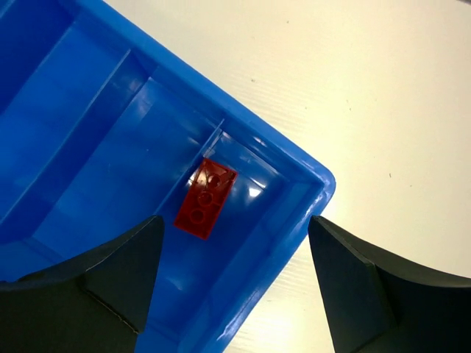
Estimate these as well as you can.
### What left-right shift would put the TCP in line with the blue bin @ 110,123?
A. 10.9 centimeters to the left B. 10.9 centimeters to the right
A.

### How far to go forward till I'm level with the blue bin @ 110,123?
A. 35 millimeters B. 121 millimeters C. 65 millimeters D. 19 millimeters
B.

